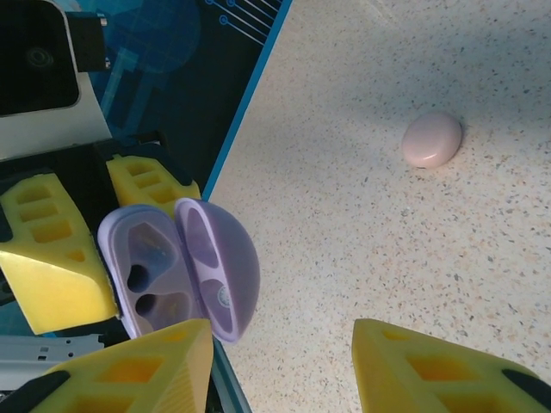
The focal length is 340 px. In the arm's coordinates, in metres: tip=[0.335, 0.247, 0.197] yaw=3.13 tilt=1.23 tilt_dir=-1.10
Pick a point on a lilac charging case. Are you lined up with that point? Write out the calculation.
Lilac charging case: pixel (192, 268)
Going straight down, the gripper lands at: (541, 371)
Offset right in the image ≈ -0.019 m
Offset up in the image ≈ 0.021 m
Image right, in the arm's axes = (cos(yaw), sin(yaw)) = (cos(3.13), sin(3.13)) = (-1.000, 0.012)
Image up, in the arm's axes = (-sin(yaw), cos(yaw)) = (-0.012, -1.000)
Move = offset right × image right + offset up × image up = -0.019 × (-1.000, 0.012) + 0.021 × (-0.012, -1.000) = (0.019, -0.021) m
Goal = tip + move = (0.335, 0.247) + (0.019, -0.021) = (0.354, 0.226) m
Length of the move = √(0.019² + (-0.021)²) = 0.028 m
Lined up (within 0.02 m)? 0.028 ≥ 0.02, so no
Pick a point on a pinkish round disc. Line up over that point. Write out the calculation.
Pinkish round disc: pixel (431, 141)
Going straight down, the gripper lands at: (541, 371)
Offset right in the image ≈ -0.011 m
Offset up in the image ≈ 0.168 m
Image right, in the arm's axes = (cos(yaw), sin(yaw)) = (cos(3.13), sin(3.13)) = (-1.000, 0.012)
Image up, in the arm's axes = (-sin(yaw), cos(yaw)) = (-0.012, -1.000)
Move = offset right × image right + offset up × image up = -0.011 × (-1.000, 0.012) + 0.168 × (-0.012, -1.000) = (0.009, -0.168) m
Goal = tip + move = (0.335, 0.247) + (0.009, -0.168) = (0.344, 0.079) m
Length of the move = √(0.009² + (-0.168)²) = 0.168 m
Lined up before moving (within 0.02 m)? 0.168 ≥ 0.02, so no
